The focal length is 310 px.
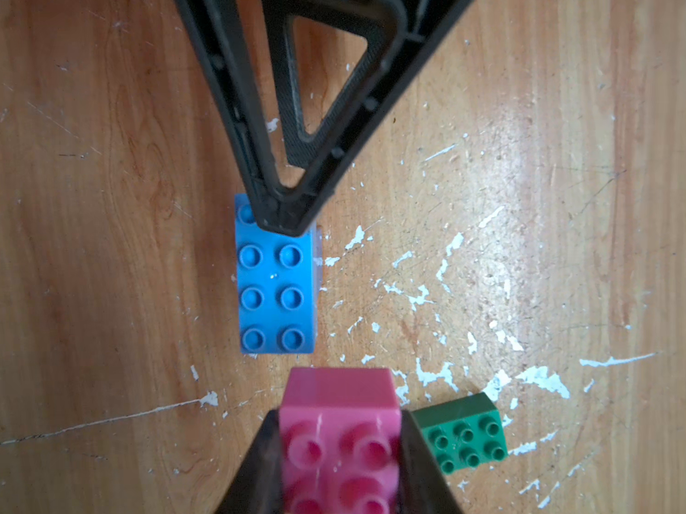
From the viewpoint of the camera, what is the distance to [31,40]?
18.6 cm

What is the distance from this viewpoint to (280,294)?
12.7 centimetres

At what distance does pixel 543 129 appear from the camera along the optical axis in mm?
200

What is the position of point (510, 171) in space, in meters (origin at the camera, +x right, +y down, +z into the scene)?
(0.108, -0.052, 0.202)

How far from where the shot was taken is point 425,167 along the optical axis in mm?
201

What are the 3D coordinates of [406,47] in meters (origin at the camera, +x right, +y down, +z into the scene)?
(0.016, -0.050, 0.078)

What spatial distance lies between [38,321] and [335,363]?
204 mm

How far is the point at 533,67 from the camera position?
7.68 inches

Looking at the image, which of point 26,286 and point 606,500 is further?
point 606,500

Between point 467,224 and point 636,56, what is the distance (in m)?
0.141

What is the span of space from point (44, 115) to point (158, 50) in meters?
0.084

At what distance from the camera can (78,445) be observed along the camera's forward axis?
217mm

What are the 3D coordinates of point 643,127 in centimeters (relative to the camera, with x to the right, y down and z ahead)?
(19.1, -7.8, 20.1)

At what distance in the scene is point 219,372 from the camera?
0.700ft

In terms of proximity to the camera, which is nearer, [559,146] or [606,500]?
[559,146]

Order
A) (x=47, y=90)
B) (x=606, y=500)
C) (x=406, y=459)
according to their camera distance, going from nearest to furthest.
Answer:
(x=406, y=459) → (x=47, y=90) → (x=606, y=500)

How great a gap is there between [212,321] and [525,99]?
0.799ft

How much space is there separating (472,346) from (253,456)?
17.9cm

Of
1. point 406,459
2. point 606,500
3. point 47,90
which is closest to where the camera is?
point 406,459

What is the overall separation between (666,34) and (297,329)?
10.93 inches

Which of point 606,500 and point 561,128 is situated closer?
point 561,128

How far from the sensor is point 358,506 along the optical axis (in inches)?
3.16

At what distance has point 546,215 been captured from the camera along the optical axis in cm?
20.6
